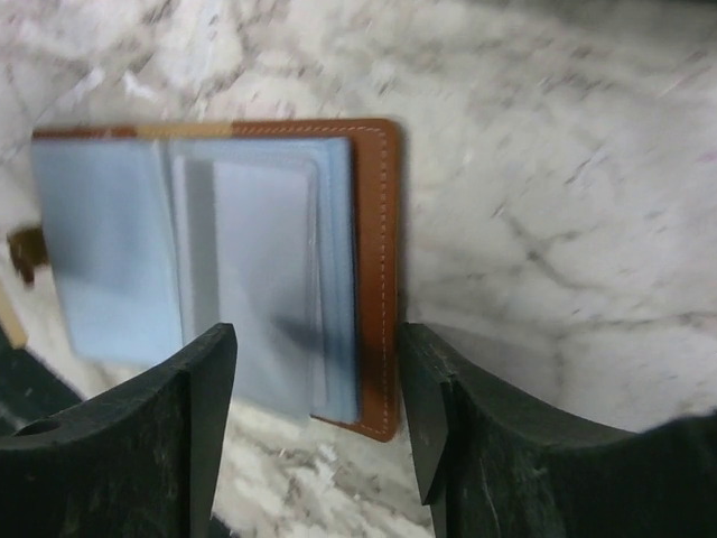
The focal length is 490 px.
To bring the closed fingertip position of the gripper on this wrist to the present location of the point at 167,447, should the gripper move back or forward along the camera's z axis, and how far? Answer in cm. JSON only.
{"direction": "back", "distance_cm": 6.2}

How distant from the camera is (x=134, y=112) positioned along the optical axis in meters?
0.179

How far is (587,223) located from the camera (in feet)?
0.399

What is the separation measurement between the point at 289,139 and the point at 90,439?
0.107 metres

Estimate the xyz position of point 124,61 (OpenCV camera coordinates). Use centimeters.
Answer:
(-8.6, -7.6, 17.4)

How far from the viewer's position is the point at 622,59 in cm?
10.9

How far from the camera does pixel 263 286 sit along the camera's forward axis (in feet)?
0.546

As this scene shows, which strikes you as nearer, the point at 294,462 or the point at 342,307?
the point at 342,307

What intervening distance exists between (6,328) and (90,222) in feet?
0.177

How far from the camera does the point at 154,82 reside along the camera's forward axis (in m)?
0.170

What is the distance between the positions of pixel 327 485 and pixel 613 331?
12.3 cm

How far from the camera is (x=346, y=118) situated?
0.142 meters

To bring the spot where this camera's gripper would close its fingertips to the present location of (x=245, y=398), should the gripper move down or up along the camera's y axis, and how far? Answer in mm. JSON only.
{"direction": "down", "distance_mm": 32}

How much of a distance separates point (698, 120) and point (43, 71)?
0.228 meters

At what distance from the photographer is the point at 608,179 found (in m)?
0.117

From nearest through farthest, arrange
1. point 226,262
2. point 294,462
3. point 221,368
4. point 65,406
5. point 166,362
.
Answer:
point 166,362, point 221,368, point 226,262, point 294,462, point 65,406

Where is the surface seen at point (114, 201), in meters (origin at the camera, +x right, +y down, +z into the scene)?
(-0.096, -0.027, 0.186)

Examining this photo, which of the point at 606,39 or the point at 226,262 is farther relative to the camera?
the point at 226,262

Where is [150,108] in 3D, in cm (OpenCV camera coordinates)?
(-7.6, -5.9, 17.5)

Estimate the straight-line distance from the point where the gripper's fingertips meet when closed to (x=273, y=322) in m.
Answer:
0.026

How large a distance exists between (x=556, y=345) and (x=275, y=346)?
3.64 inches

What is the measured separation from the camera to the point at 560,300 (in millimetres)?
130

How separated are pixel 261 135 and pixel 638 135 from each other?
0.338ft

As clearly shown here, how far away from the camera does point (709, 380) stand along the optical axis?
120 millimetres

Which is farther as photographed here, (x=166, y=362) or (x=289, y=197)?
(x=289, y=197)

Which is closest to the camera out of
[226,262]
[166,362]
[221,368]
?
[166,362]

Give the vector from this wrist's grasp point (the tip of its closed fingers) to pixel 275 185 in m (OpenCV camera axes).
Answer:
(-0.014, -0.046, 0.005)
